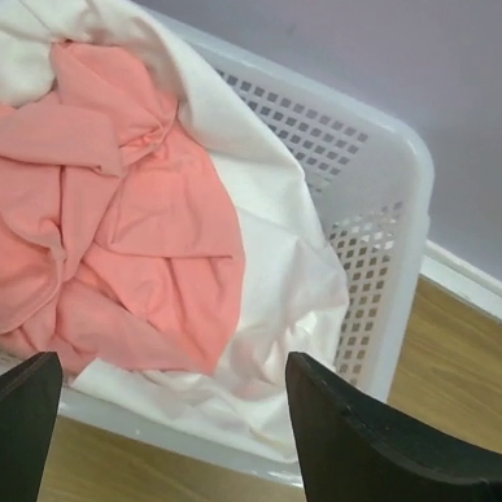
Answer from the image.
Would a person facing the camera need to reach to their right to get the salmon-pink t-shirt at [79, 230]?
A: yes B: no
A
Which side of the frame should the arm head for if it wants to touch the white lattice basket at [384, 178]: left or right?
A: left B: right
B
